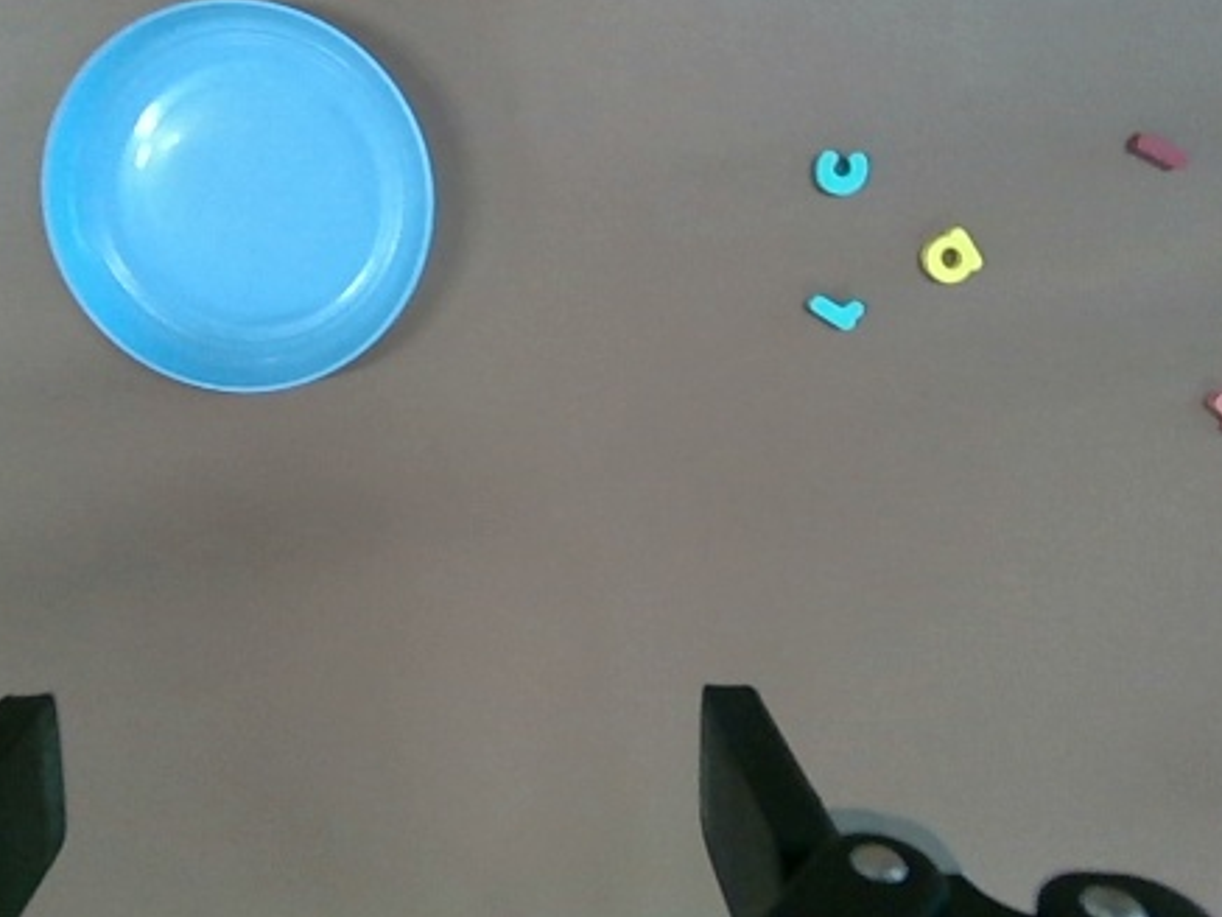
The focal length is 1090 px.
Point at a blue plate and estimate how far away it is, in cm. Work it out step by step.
Pixel: (239, 194)
Edges: (43, 195), (434, 195)
Size in pixels = 434 − 43 = 391 px
Actual size ≈ 19.8 cm
Distance from the camera = focal length × actual size / size in pixels = 1090 × 19.8 / 391 = 55.2 cm
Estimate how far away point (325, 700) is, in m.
0.62
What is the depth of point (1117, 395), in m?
0.56
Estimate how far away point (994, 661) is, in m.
0.60
